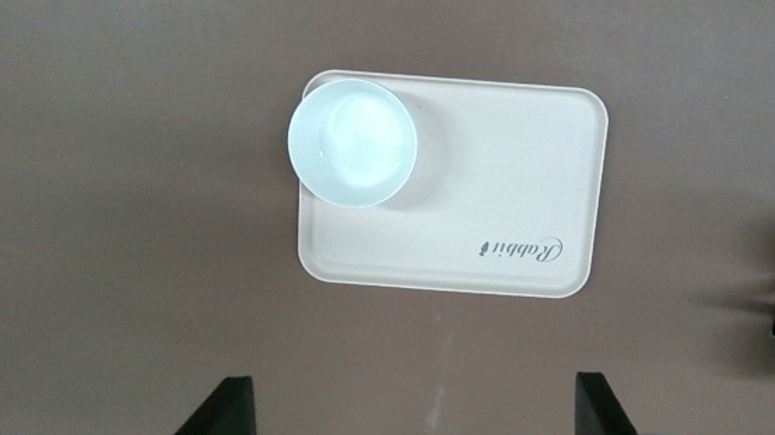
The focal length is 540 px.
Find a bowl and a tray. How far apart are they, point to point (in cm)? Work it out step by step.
Bowl: pixel (353, 140), depth ≈ 54.1 cm
Tray: pixel (491, 188), depth ≈ 56.2 cm
Difference across the image ≈ 14.7 cm
Depth difference = 56.2 - 54.1 = 2.1 cm
Distance = √(difference across the image² + depth difference²) = √(14.7² + 2.1²) = 14.8 cm
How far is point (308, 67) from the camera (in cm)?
54.3
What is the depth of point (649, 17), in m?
0.532
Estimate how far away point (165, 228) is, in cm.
57.4
